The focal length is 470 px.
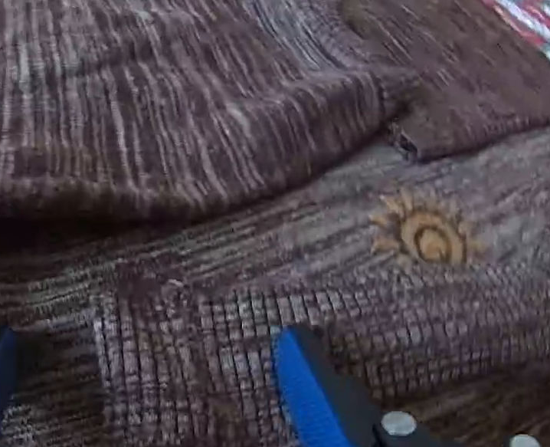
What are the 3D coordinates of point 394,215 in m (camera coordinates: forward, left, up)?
(0.176, -0.046, 0.003)

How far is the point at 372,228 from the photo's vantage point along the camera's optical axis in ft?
0.555

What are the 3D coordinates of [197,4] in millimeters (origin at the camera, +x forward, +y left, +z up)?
(217, 35, 111)

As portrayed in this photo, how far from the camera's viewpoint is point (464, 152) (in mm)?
220

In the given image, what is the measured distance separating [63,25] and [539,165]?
0.829 ft

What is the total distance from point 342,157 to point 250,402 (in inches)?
4.10

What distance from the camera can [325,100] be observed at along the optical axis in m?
0.180

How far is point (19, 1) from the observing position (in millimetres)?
166

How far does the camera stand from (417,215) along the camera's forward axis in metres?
0.181

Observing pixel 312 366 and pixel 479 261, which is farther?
pixel 479 261

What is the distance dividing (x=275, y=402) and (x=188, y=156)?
8.5 cm

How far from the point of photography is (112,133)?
0.151 m

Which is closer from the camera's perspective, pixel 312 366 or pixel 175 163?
pixel 312 366

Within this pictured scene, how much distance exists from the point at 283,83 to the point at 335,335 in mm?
113

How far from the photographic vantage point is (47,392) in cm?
10.1

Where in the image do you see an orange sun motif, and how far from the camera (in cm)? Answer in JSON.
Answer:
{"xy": [425, 234], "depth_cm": 17.6}

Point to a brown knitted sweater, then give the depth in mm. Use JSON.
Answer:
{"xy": [199, 163], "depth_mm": 155}

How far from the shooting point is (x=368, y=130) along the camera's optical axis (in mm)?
192

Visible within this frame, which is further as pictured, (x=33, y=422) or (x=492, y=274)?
(x=492, y=274)
